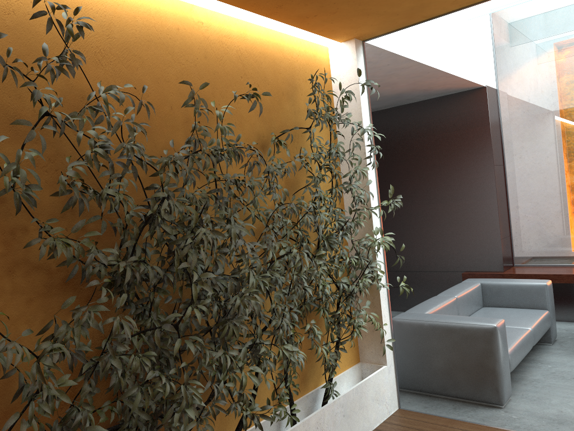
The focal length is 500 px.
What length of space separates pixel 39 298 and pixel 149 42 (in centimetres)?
144

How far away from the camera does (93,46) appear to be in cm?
244

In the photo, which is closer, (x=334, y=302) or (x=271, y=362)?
(x=271, y=362)

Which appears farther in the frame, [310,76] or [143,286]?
[310,76]

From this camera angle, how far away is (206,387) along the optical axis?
2.32 metres

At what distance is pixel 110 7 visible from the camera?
99.5 inches

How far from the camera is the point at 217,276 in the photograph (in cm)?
252

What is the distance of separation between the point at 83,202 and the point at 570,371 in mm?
4419

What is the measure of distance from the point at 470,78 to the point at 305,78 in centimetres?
304

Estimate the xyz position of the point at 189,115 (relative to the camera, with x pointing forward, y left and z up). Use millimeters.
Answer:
(2880, 567, 580)

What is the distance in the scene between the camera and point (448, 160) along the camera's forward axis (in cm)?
675

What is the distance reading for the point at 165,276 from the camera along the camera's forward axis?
7.65 ft

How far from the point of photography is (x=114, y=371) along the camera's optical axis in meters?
2.03

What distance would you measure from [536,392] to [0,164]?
165 inches

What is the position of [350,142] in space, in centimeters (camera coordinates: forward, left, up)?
(400, -51, 59)

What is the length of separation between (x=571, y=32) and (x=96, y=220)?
6.23m

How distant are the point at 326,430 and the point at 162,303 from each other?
1.47 meters

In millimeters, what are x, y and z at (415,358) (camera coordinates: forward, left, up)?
(4283, -1103, -1229)

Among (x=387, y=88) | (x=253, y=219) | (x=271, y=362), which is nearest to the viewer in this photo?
(x=271, y=362)

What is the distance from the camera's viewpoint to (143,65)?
2661 mm

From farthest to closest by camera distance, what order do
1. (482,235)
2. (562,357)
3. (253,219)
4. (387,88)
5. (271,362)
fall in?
(482,235) → (387,88) → (562,357) → (253,219) → (271,362)

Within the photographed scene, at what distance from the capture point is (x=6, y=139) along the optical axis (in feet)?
6.90

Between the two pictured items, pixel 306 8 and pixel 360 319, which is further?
pixel 360 319
